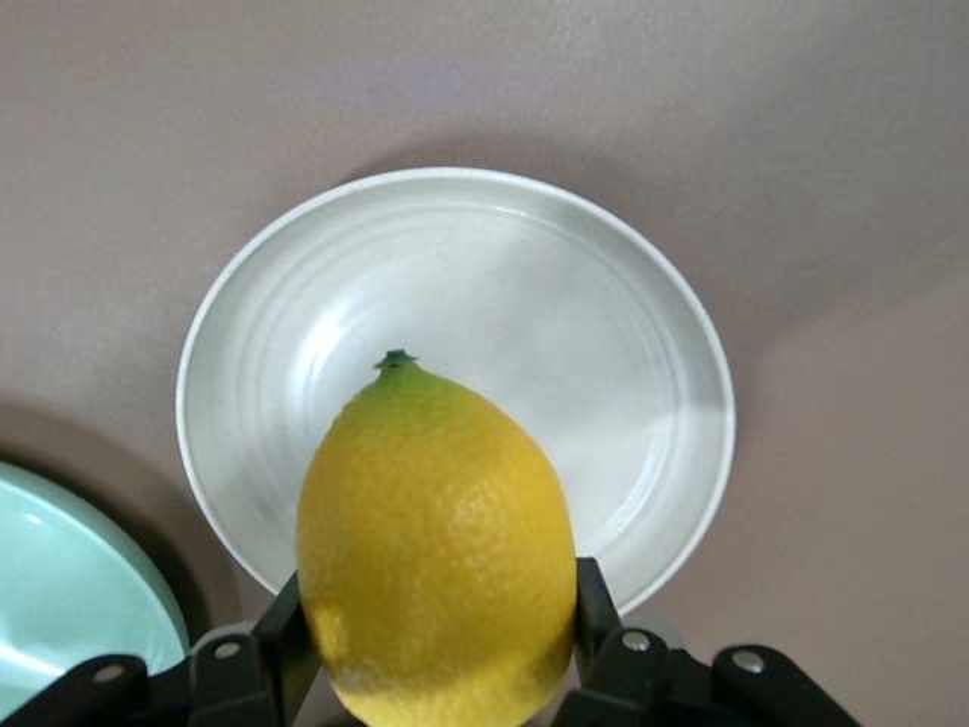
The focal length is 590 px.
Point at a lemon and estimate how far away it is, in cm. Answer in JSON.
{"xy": [435, 552], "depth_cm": 10.9}
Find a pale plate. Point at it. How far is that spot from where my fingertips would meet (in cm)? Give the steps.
Where the fingertips would meet: at (449, 579), depth ≈ 16.4 cm
Pale plate: at (526, 296), depth ≈ 21.2 cm
Forward = object depth − fingertip depth = 21.2 − 16.4 = 4.8 cm
Right of the fingertips ≈ 2.5 cm
Down from the fingertips ≈ -8.5 cm
Distance = √(forward² + right² + down²) = √(4.8² + 2.5² + (-8.5)²) = 10.1 cm
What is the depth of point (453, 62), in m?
0.19
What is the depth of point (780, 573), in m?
0.27
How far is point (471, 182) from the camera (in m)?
0.19
